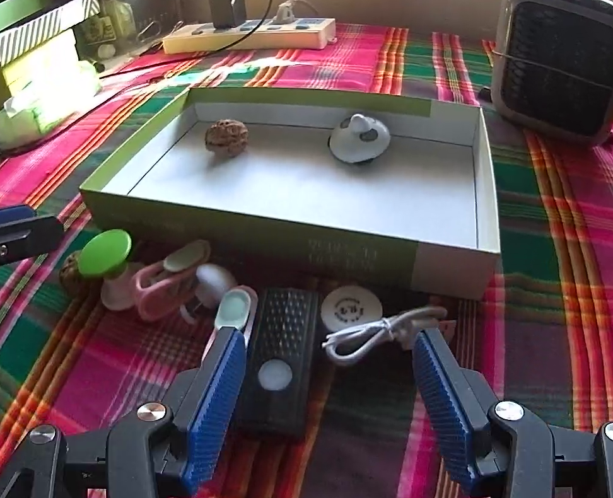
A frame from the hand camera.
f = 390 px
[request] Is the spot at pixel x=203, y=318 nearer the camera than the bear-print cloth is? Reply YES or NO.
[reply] The camera can't see the bear-print cloth from here.
